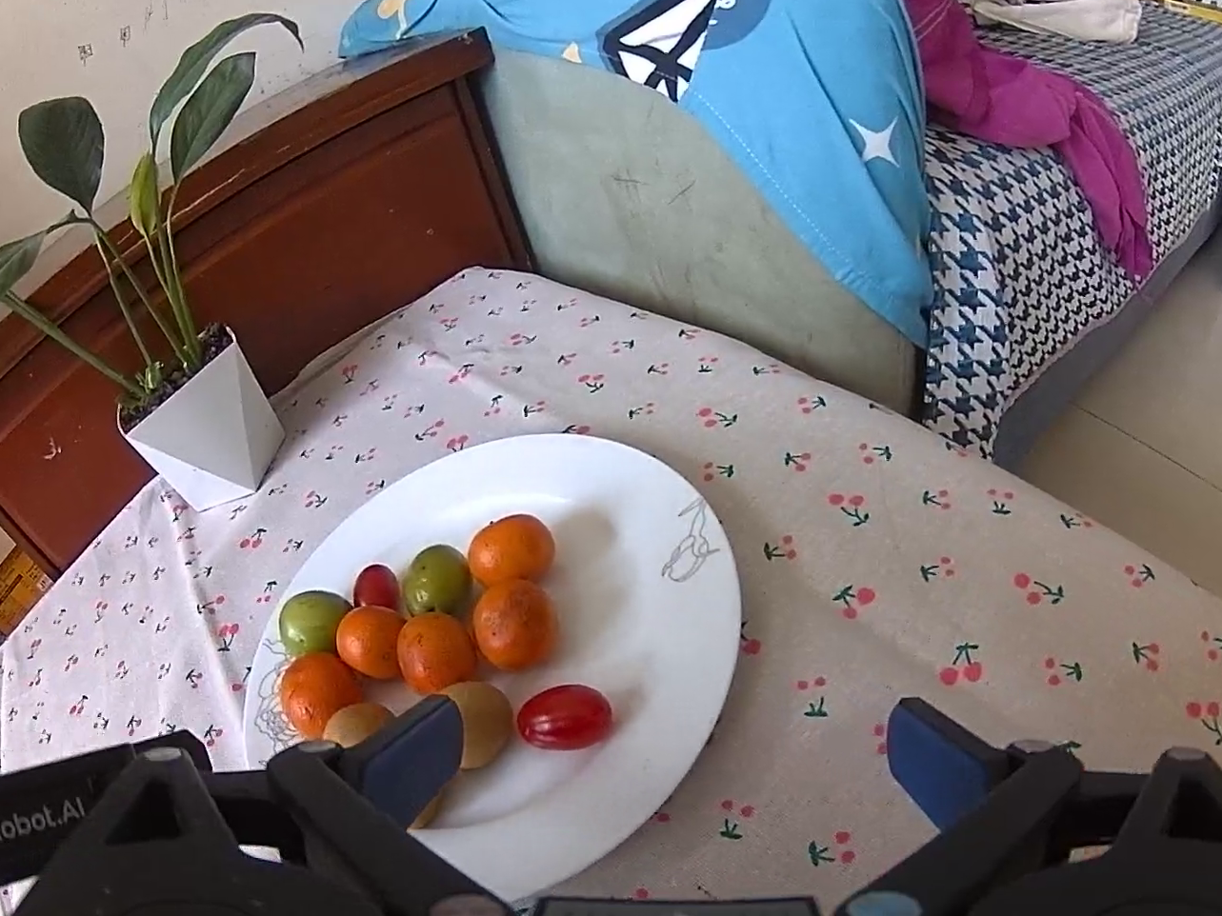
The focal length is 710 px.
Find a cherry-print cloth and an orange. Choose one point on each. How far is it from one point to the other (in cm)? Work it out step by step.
Cherry-print cloth: at (898, 566), depth ≈ 24.4 cm
Orange: at (511, 618), depth ≈ 22.9 cm
Gap in the image plane ≈ 13.4 cm
Depth gap = 24.4 − 22.9 = 1.5 cm
Total distance = √(gap in the image plane² + depth gap²) = √(13.4² + 1.5²) = 13.5 cm
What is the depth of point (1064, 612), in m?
0.217
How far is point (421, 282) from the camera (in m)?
0.482
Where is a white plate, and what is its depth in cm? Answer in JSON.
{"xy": [644, 587], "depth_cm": 25.3}
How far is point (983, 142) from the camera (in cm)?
37.5
